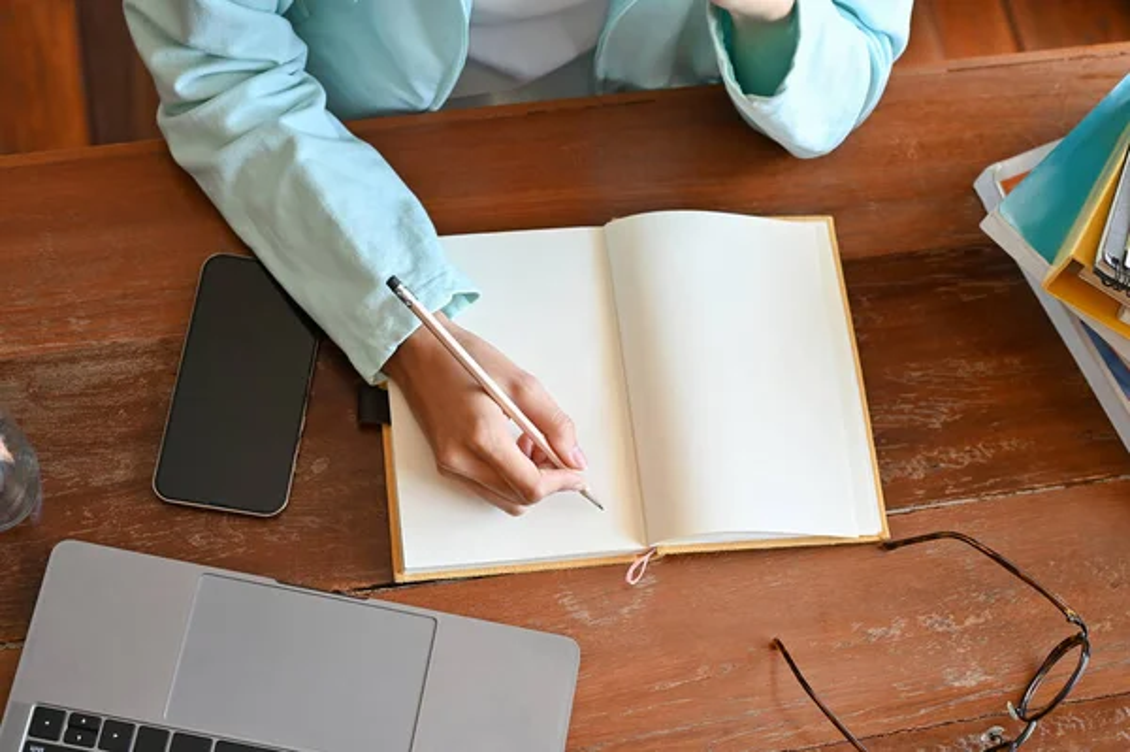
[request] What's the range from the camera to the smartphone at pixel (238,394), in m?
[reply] Approx. 1.012 m.
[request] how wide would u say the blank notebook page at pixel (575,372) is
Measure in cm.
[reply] Approx. 14.3 cm.
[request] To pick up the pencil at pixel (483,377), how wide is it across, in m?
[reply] Approx. 0.007 m.
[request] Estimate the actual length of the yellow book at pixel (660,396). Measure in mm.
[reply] Approx. 286 mm.
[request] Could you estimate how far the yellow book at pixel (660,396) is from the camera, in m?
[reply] Approx. 1.021 m.
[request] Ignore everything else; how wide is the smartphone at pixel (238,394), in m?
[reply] Approx. 0.076 m.
